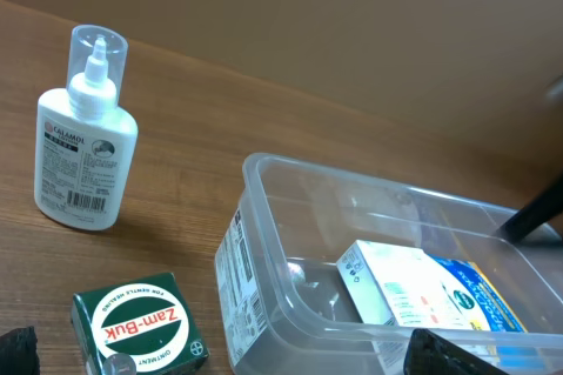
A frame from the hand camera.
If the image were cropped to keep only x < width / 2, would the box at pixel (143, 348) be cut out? No.
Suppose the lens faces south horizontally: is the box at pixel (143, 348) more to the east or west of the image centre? East.
